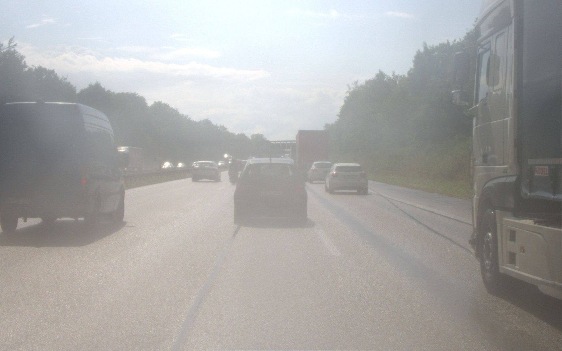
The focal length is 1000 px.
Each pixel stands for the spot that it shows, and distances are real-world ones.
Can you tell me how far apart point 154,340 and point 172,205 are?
2327 centimetres

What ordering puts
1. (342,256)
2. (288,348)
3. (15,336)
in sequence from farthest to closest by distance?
(342,256), (15,336), (288,348)

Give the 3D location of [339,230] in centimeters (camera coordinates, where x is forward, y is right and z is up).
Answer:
(2121, 129, -122)

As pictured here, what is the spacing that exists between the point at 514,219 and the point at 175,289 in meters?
3.89

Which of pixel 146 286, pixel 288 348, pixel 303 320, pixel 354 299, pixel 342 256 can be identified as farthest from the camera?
pixel 342 256

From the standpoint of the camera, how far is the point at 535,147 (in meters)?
9.60

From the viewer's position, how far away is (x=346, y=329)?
8912mm

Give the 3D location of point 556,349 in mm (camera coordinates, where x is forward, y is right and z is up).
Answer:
(8050, 2227, -1414)

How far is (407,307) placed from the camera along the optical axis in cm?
1005

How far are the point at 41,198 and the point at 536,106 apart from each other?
38.0 ft

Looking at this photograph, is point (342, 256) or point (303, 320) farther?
point (342, 256)

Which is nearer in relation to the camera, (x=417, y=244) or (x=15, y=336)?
(x=15, y=336)

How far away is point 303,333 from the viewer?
8723 millimetres

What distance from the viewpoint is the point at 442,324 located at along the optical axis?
9069 millimetres

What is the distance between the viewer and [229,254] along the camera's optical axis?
16200mm

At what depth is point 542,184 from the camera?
959cm

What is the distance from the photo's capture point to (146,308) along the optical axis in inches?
394

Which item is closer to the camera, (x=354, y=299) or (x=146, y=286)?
(x=354, y=299)

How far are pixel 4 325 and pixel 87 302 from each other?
4.76 feet

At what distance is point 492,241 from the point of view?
11.7 m

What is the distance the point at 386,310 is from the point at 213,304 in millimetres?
1784

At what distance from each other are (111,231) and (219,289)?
921 centimetres

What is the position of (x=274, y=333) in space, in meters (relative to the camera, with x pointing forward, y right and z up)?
(8.63, -0.04, -1.38)
